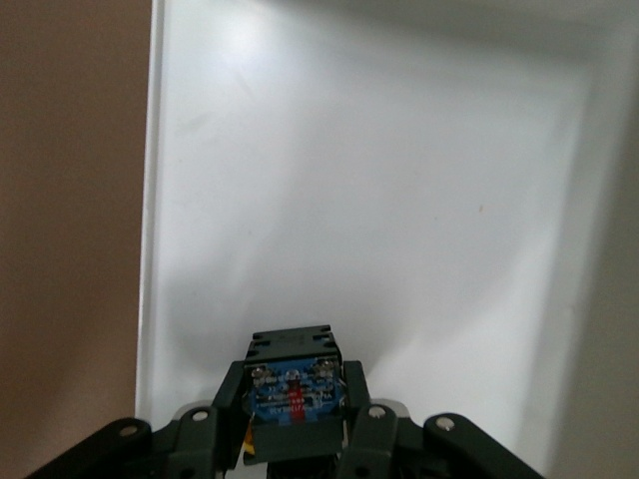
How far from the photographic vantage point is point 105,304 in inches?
6.65

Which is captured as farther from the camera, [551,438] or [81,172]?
[551,438]

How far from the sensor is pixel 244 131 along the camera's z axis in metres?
0.15

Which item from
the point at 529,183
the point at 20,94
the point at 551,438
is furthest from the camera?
the point at 551,438

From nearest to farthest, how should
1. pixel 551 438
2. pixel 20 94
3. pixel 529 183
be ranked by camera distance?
pixel 20 94 → pixel 529 183 → pixel 551 438

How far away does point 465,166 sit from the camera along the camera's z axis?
171 mm

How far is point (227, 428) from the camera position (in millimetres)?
121

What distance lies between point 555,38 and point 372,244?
122 mm

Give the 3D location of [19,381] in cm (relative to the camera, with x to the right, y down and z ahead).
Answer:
(-13.5, 6.3, 17.1)

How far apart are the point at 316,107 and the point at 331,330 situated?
3.82 inches

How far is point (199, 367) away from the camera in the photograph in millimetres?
168

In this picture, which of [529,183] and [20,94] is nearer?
[20,94]

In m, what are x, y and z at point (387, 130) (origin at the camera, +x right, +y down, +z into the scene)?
(0.028, -0.047, 0.163)

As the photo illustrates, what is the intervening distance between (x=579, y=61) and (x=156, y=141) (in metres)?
0.19

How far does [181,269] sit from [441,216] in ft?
0.38

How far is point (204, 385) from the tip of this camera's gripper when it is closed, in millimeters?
42

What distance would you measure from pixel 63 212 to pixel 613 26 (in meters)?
0.25

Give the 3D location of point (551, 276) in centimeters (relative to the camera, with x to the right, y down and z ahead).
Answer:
(11.1, 1.7, 18.6)

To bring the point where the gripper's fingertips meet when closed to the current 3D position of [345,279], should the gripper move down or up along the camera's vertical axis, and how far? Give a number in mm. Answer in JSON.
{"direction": "up", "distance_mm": 43}

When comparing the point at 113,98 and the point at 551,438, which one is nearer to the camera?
the point at 113,98

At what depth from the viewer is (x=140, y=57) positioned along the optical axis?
0.503 feet

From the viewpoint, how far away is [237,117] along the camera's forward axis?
0.15 meters

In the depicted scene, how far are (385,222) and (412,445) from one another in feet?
0.29

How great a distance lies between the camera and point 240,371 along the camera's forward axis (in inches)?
5.82

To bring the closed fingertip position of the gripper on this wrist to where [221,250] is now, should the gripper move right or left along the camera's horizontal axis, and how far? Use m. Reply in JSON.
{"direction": "left", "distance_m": 0.031}

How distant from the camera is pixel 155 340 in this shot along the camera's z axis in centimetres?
16.5

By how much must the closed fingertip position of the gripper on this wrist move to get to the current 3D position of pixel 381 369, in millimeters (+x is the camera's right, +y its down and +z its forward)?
(39, 1, 17)
